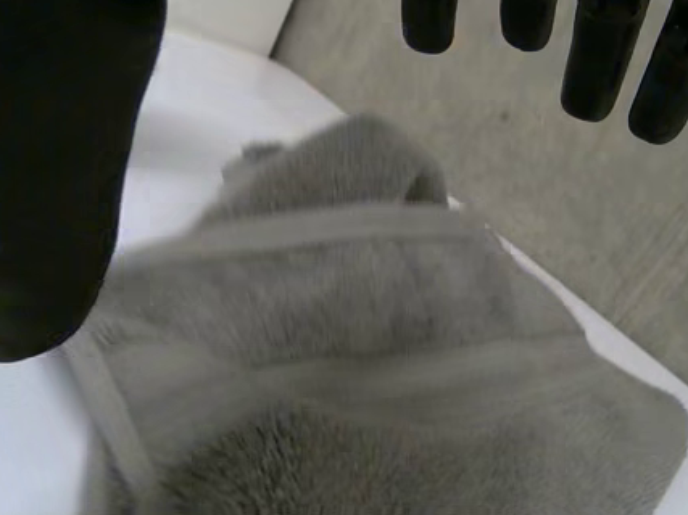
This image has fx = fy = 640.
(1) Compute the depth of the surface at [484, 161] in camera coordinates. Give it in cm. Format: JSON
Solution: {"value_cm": 65.7}
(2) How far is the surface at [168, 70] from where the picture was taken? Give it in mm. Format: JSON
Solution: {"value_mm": 576}
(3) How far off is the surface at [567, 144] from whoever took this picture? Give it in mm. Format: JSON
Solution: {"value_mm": 594}
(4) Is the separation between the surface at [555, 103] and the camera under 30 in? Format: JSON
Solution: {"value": true}
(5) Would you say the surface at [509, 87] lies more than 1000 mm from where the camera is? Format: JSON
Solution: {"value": false}
